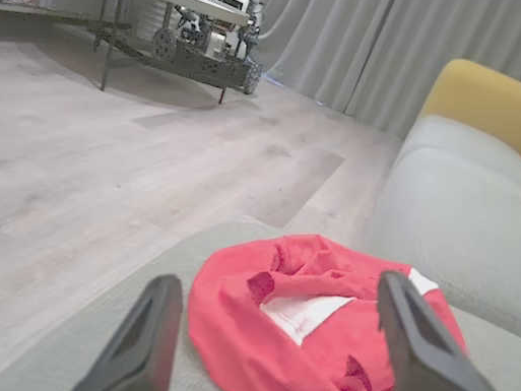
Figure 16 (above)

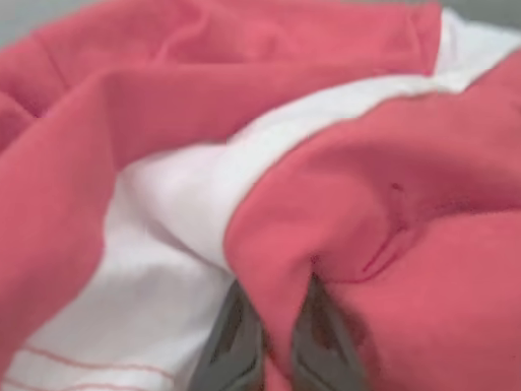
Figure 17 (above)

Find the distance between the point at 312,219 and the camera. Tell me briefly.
The camera is 0.10 metres from the point at 312,219.
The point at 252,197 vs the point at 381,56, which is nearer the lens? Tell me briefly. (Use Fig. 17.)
It's the point at 252,197.
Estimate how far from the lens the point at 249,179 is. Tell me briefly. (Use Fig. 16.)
Roughly 1.77 metres from the viewpoint.
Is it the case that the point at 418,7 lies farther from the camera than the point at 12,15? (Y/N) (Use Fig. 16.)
Y
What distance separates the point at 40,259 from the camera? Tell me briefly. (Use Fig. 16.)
The camera is 0.96 metres from the point at 40,259.
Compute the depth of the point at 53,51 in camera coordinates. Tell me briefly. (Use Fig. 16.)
2.41 metres from the camera.
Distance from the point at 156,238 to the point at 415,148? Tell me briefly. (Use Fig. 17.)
Around 0.06 metres, point to point.
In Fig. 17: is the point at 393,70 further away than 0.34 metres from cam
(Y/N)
N
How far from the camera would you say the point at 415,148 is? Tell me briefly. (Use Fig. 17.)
Depth: 0.11 metres.
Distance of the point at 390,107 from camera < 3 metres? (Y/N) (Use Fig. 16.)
N
